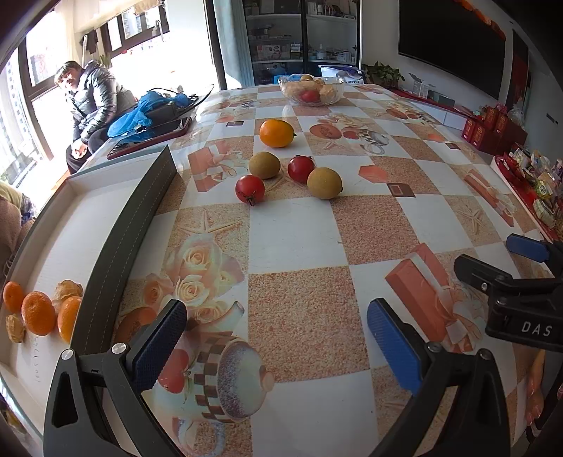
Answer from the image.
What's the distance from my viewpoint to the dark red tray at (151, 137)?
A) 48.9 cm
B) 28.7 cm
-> B
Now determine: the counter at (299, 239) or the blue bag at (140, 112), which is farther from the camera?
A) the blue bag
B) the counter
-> A
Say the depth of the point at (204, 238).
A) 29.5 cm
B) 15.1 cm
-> B
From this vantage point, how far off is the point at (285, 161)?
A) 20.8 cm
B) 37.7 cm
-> A
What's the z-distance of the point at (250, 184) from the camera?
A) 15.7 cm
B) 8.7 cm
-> A
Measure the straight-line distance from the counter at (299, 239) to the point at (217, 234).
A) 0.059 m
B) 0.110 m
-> A
